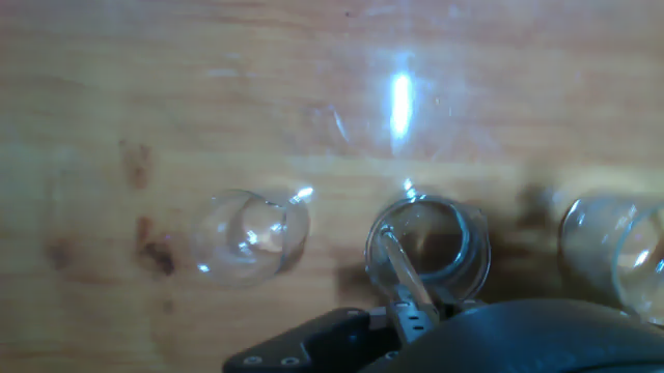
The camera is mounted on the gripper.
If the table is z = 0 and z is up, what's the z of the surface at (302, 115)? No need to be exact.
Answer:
0 cm
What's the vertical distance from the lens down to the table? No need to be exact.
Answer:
42 cm
